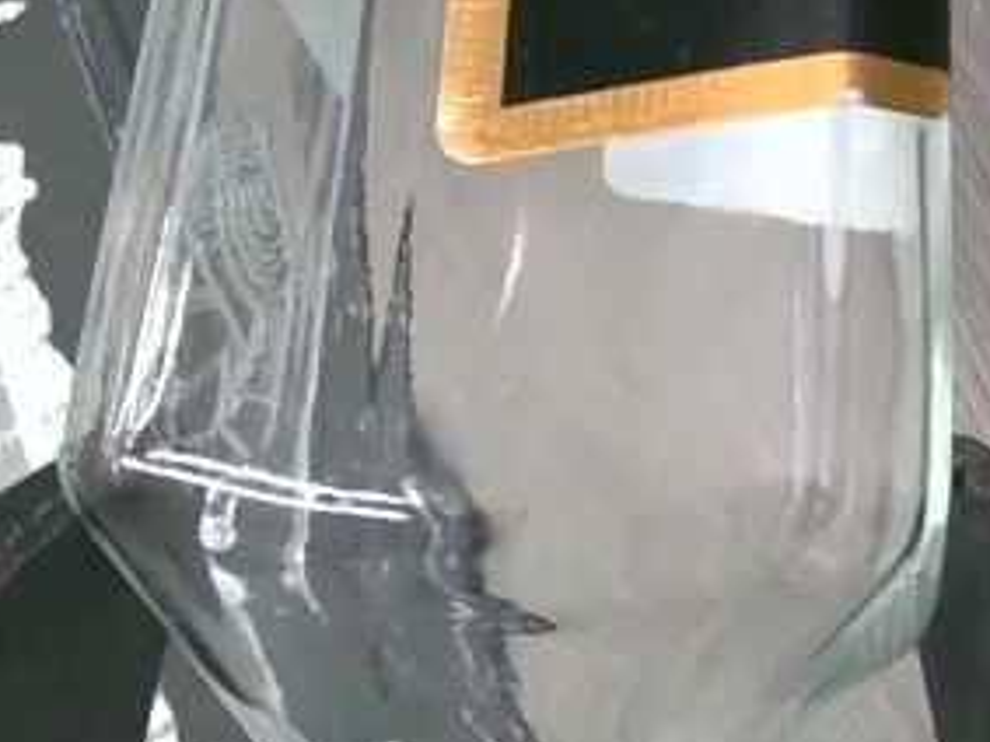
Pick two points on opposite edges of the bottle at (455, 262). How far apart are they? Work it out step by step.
Actual size ≈ 6.3 cm
Endpoints: (99, 262), (946, 262)
Size in pixels = 946 − 99 = 847 px
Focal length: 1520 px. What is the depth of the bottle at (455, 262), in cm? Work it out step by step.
Depth = focal length × actual size ÷ size in pixels = 1520 × 6.3 ÷ 847 = 11.3 cm
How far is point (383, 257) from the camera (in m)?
0.11
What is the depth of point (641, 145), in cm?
10.7
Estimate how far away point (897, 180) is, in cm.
10.5
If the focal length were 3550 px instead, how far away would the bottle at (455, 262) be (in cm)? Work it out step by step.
Depth = focal length × actual size ÷ size in pixels = 3550 × 6.3 ÷ 847 = 26.4 cm
